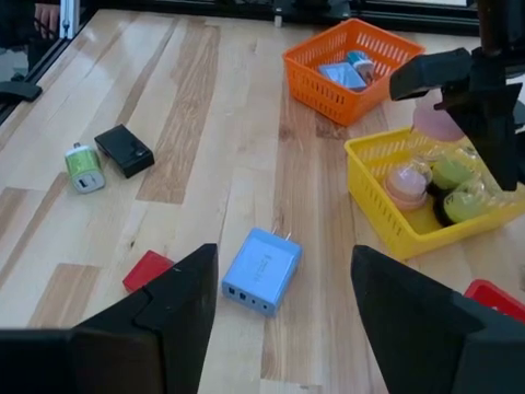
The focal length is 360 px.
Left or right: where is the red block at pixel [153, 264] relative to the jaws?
left

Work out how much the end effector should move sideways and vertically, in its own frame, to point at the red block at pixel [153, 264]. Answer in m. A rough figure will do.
0.09 m left, 0.09 m down

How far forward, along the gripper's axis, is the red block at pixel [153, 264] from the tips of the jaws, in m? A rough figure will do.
0.15 m

